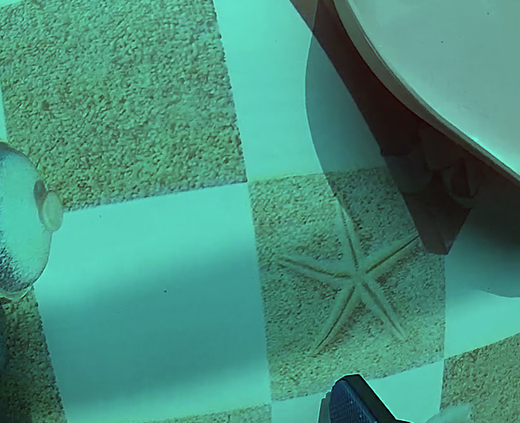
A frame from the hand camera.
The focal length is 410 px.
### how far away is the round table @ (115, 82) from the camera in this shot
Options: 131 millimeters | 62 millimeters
131 millimeters

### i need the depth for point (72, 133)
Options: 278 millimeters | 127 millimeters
127 millimeters

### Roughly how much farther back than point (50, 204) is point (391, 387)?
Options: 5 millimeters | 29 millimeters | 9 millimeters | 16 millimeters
29 millimeters

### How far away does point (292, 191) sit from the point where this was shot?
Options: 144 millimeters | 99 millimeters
144 millimeters

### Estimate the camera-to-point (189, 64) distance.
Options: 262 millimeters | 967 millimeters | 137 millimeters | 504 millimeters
137 millimeters

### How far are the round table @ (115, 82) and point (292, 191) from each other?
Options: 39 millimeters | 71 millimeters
71 millimeters

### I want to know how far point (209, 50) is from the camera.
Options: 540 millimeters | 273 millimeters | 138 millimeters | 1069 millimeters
138 millimeters

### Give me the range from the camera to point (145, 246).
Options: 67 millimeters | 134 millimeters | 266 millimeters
134 millimeters

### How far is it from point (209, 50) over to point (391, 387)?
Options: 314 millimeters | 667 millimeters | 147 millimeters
147 millimeters

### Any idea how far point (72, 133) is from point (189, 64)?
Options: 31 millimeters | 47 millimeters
47 millimeters

